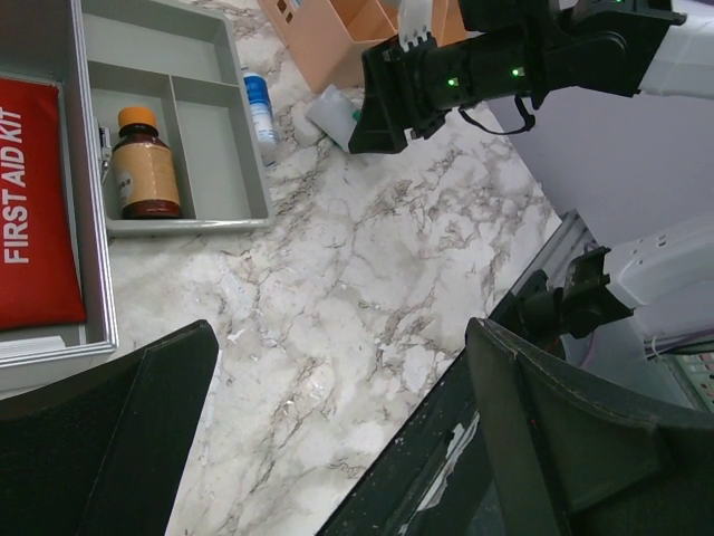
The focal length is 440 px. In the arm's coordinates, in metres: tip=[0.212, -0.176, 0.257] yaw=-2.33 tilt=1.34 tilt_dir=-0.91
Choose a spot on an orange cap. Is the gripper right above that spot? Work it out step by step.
Orange cap: pixel (135, 114)
Spot straight below the gripper: (175, 408)
Offset right in the image ≈ -0.076 m
Offset up in the image ≈ 0.220 m
Image right, in the arm's axes = (cos(yaw), sin(yaw)) = (cos(-2.33), sin(-2.33)) = (-0.688, -0.725)
Image up, in the arm's axes = (-sin(yaw), cos(yaw)) = (0.725, -0.688)
Move = offset right * image right + offset up * image up = -0.076 * (-0.688, -0.725) + 0.220 * (0.725, -0.688) = (0.212, -0.096) m
New position = tip + move = (0.212, -0.176) + (0.212, -0.096) = (0.424, -0.272) m
Length of the move = sqrt(0.212^2 + (-0.096)^2) = 0.233 m
Lined up (within 0.02 m)? 0.233 >= 0.02, so no
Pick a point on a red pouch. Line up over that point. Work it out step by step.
Red pouch: pixel (40, 295)
Spot straight below the gripper: (175, 408)
Offset right in the image ≈ -0.102 m
Offset up in the image ≈ 0.061 m
Image right, in the arm's axes = (cos(yaw), sin(yaw)) = (cos(-2.33), sin(-2.33)) = (-0.688, -0.725)
Image up, in the arm's axes = (-sin(yaw), cos(yaw)) = (0.725, -0.688)
Move = offset right * image right + offset up * image up = -0.102 * (-0.688, -0.725) + 0.061 * (0.725, -0.688) = (0.114, 0.032) m
New position = tip + move = (0.212, -0.176) + (0.114, 0.032) = (0.326, -0.144) m
Length of the move = sqrt(0.114^2 + 0.032^2) = 0.118 m
Lined up before moving (within 0.02 m)? 0.118 >= 0.02, so no
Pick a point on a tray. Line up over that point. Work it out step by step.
Tray: pixel (160, 55)
Spot straight below the gripper: (175, 408)
Offset right in the image ≈ -0.070 m
Offset up in the image ≈ 0.327 m
Image right, in the arm's axes = (cos(yaw), sin(yaw)) = (cos(-2.33), sin(-2.33)) = (-0.688, -0.725)
Image up, in the arm's axes = (-sin(yaw), cos(yaw)) = (0.725, -0.688)
Move = offset right * image right + offset up * image up = -0.070 * (-0.688, -0.725) + 0.327 * (0.725, -0.688) = (0.285, -0.174) m
New position = tip + move = (0.212, -0.176) + (0.285, -0.174) = (0.497, -0.350) m
Length of the move = sqrt(0.285^2 + (-0.174)^2) = 0.334 m
Lined up before moving (within 0.02 m)? 0.334 >= 0.02, so no
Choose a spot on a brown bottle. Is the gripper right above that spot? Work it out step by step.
Brown bottle: pixel (142, 162)
Spot straight below the gripper: (175, 408)
Offset right in the image ≈ -0.063 m
Offset up in the image ≈ 0.173 m
Image right, in the arm's axes = (cos(yaw), sin(yaw)) = (cos(-2.33), sin(-2.33)) = (-0.688, -0.725)
Image up, in the arm's axes = (-sin(yaw), cos(yaw)) = (0.725, -0.688)
Move = offset right * image right + offset up * image up = -0.063 * (-0.688, -0.725) + 0.173 * (0.725, -0.688) = (0.169, -0.073) m
New position = tip + move = (0.212, -0.176) + (0.169, -0.073) = (0.381, -0.249) m
Length of the move = sqrt(0.169^2 + (-0.073)^2) = 0.184 m
Lined up (within 0.02 m)? 0.184 >= 0.02, so no
